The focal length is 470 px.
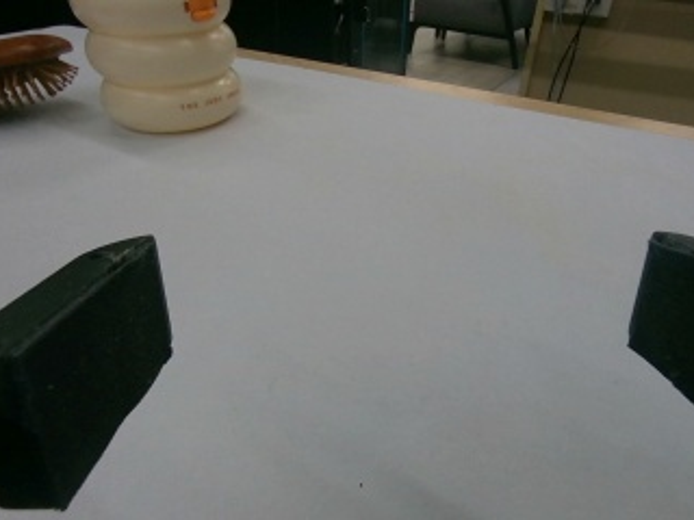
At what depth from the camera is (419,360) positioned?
0.173 metres

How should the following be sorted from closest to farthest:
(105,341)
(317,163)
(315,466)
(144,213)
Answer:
(105,341), (315,466), (144,213), (317,163)

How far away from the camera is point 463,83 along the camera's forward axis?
290.7 cm

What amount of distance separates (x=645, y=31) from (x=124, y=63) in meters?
1.400

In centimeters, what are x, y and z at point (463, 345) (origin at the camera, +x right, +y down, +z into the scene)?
(4.4, 3.3, 17.8)

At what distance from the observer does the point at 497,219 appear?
0.828ft

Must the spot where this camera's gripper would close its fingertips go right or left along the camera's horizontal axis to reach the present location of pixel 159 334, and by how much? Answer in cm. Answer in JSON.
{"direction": "left", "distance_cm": 4.7}

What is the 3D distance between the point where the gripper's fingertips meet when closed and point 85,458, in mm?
70

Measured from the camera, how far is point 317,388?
6.44 inches

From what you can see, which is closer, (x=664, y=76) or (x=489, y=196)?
(x=489, y=196)

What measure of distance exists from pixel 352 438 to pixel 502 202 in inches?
6.78

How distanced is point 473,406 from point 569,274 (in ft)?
0.306

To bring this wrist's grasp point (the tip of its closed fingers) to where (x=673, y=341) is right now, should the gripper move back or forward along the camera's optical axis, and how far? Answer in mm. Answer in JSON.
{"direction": "back", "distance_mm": 32}

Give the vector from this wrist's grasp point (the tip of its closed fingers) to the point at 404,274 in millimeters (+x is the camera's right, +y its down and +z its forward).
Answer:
(13, 0, 103)

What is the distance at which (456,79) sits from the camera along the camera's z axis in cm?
296.7

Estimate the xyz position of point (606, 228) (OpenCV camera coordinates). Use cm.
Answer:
(13.7, -1.7, 24.3)

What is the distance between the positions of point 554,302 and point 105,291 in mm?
178

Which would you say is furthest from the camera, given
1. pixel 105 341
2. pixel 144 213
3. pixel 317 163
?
pixel 317 163

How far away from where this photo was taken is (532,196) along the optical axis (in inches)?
10.74

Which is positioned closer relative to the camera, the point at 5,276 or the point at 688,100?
the point at 5,276

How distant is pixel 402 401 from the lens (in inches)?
6.24

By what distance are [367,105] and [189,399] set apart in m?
0.312

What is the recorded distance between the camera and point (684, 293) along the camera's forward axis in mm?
77

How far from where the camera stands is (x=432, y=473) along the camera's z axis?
13.8cm

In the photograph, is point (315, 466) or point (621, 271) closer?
point (315, 466)

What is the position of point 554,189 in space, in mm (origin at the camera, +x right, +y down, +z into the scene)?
(125, -43, 279)

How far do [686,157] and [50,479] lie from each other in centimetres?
38.8
